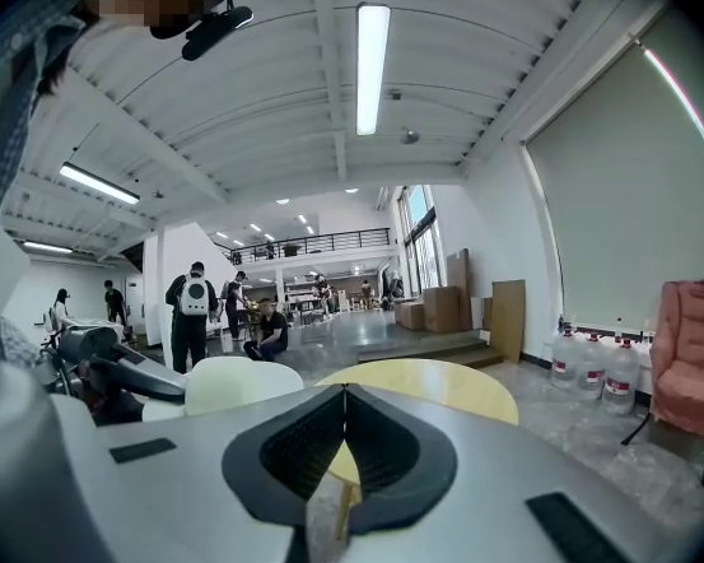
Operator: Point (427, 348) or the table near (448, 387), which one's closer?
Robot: The table near (448, 387).
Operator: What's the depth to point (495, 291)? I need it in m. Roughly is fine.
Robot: 2.3 metres.
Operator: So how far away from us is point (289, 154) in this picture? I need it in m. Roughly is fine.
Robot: 2.2 metres.
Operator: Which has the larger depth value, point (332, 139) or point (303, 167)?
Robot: Point (303, 167).
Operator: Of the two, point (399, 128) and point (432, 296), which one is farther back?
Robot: Point (432, 296).
